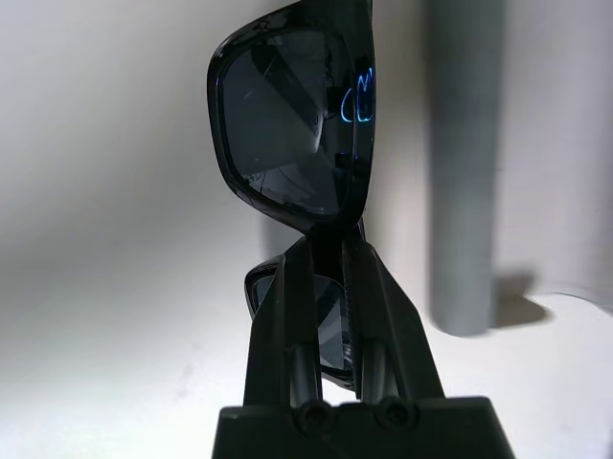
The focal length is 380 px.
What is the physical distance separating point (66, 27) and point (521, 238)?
23.5 centimetres

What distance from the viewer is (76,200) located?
0.174 metres

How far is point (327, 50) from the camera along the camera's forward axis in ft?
0.377

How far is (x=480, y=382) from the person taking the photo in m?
0.228

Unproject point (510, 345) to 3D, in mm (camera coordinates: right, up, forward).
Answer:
(124, -69, 220)

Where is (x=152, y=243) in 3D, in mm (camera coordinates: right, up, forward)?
(-73, -7, 183)

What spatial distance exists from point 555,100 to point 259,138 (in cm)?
14.5

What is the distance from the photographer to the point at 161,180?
174 mm

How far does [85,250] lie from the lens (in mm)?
181

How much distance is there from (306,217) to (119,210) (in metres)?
0.099

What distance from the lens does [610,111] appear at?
0.178 metres

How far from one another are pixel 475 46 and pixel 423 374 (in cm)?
15.2

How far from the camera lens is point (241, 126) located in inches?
5.09

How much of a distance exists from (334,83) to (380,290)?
65 millimetres

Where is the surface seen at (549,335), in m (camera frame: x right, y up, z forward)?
(0.147, -0.063, 0.220)

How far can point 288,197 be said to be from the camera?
0.434ft

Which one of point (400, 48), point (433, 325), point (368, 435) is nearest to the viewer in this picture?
point (368, 435)

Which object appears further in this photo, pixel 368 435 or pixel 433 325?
pixel 433 325

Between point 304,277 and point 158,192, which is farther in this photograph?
point 158,192

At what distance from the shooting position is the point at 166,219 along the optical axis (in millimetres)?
180

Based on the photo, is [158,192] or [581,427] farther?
[581,427]

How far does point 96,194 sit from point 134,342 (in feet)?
0.265

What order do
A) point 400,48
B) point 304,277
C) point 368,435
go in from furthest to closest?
point 400,48, point 304,277, point 368,435
